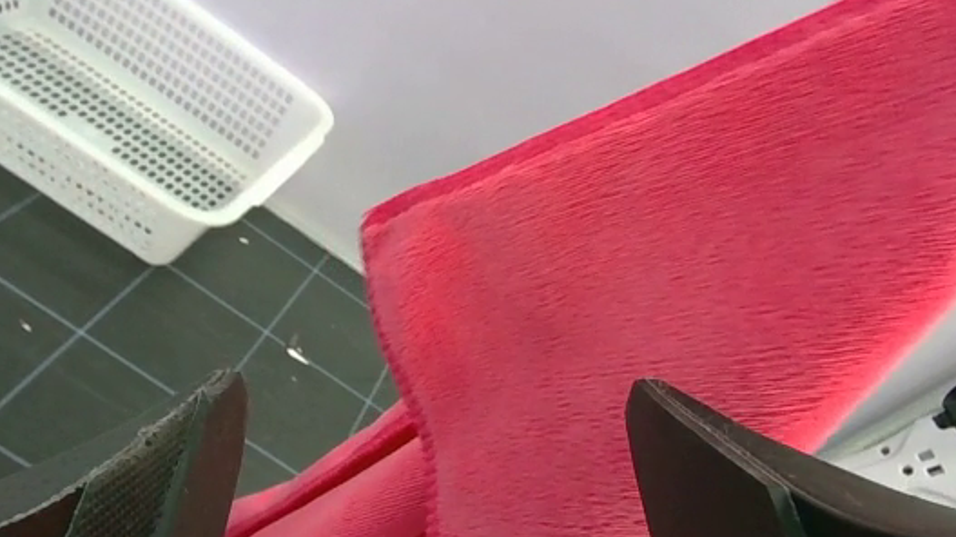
the hot pink terry towel at (x=753, y=227) lateral position vs fingertips - 0.069 m right
the hot pink terry towel at (x=753, y=227) z distance from camera - 0.155 m
